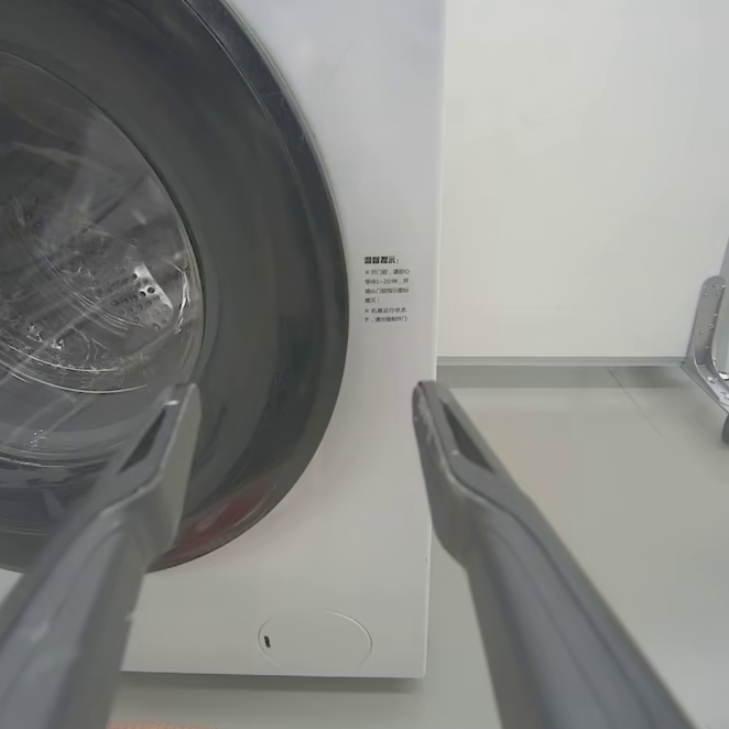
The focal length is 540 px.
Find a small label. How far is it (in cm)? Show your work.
Position in the image: (384, 270)
Edge pixels: (387, 256), (387, 324)
Span in the image = 324 - 256 = 68 px
Actual span ≈ 4.5 cm
Depth = focal length * actual span / span in the image = 540 * 4.5 / 68 = 35.7 cm
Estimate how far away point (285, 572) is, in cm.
47.8
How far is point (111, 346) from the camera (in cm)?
44.7
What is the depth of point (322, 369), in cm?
34.7
